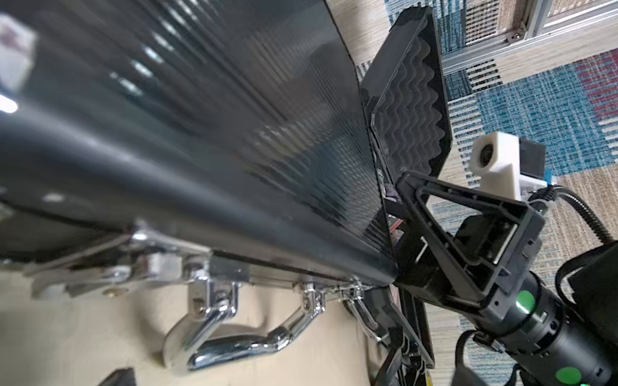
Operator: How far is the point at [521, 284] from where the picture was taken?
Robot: 231 mm
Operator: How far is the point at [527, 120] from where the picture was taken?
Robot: 768 mm
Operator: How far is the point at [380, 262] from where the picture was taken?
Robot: 231 mm
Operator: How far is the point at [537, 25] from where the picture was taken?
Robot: 746 mm
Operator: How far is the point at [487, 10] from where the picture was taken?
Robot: 716 mm
